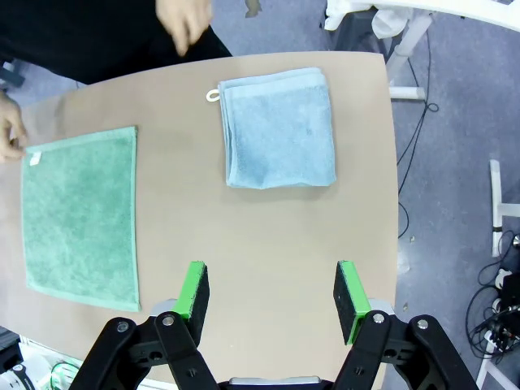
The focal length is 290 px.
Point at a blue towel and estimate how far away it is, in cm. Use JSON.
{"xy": [277, 118], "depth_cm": 43.5}
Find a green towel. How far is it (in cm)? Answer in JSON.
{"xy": [78, 184], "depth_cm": 50.3}
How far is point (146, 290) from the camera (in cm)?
48.5
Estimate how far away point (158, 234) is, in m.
0.48
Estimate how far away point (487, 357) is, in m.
1.17
